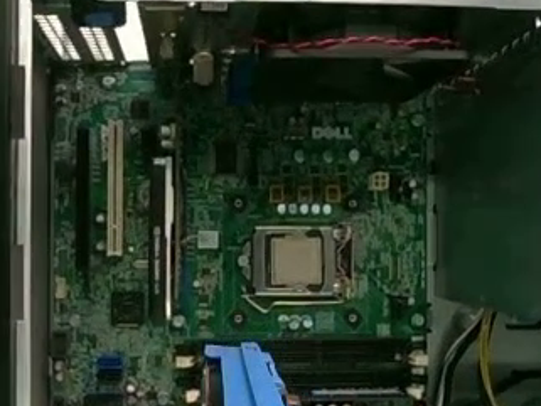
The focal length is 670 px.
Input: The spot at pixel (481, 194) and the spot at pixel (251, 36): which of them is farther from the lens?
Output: spot at pixel (481, 194)
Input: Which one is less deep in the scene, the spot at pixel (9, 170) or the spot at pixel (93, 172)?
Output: spot at pixel (9, 170)
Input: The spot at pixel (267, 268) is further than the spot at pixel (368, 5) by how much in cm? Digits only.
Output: 14
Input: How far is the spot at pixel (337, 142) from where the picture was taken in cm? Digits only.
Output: 45
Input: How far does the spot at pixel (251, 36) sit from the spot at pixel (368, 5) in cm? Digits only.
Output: 6
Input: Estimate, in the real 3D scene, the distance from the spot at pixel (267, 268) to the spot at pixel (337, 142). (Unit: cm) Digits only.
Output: 9
